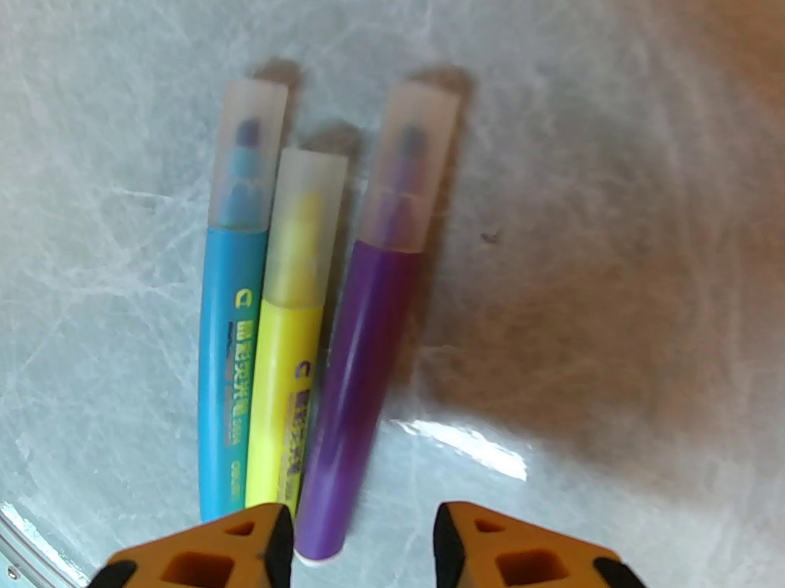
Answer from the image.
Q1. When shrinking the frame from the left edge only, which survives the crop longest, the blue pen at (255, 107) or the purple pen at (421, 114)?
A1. the purple pen

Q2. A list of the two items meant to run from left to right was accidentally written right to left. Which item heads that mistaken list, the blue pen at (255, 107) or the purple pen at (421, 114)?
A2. the purple pen

